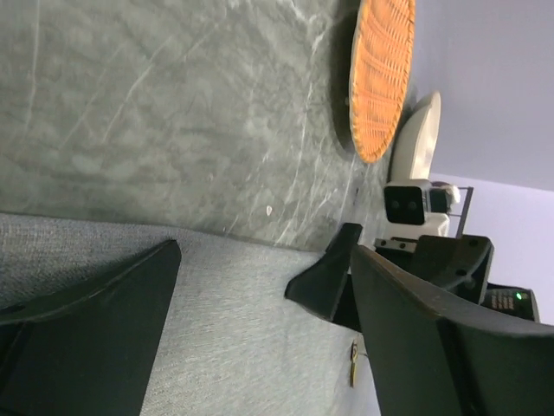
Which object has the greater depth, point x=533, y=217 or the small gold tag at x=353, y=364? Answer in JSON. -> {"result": "point x=533, y=217"}
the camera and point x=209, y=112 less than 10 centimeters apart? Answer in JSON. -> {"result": false}
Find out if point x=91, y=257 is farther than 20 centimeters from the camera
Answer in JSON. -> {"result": false}
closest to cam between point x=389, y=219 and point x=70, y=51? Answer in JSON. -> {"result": "point x=70, y=51"}
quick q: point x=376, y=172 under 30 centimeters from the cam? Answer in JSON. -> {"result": false}
